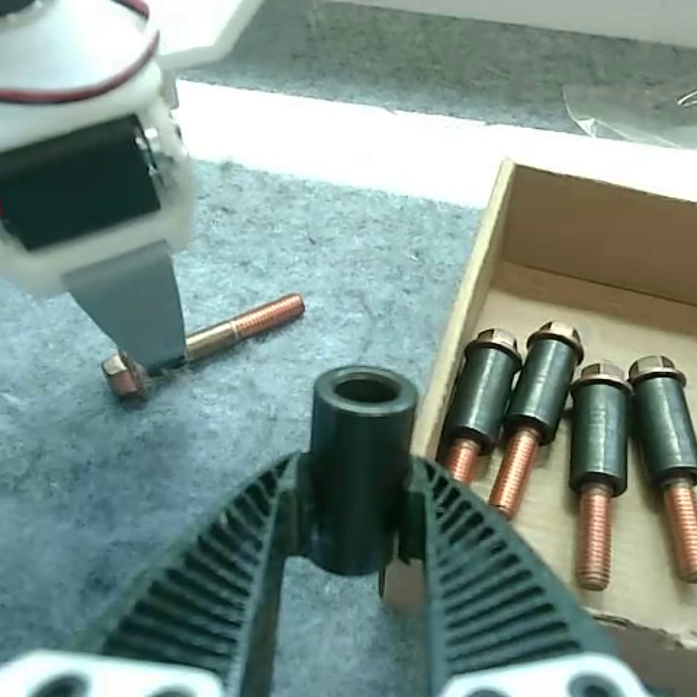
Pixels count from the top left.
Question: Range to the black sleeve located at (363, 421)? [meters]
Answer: 0.113

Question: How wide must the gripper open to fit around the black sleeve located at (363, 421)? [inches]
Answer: 0.7

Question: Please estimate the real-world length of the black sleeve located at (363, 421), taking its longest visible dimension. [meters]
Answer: 0.040

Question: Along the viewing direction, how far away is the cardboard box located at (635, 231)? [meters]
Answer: 0.249

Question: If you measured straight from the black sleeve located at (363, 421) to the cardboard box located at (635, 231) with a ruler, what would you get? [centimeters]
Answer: 17.7

